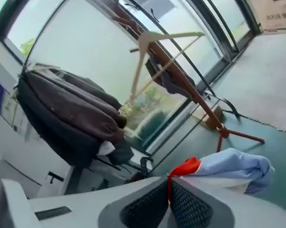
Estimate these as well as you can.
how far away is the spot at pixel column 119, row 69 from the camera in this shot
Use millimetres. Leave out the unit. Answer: 1131
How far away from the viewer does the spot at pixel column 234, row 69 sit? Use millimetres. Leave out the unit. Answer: 1043
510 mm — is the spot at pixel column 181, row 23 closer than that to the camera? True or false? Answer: false
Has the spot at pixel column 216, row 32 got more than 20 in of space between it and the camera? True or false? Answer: true
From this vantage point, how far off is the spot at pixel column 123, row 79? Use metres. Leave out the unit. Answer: 1.166
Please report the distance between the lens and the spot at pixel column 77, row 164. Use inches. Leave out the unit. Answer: 24.9
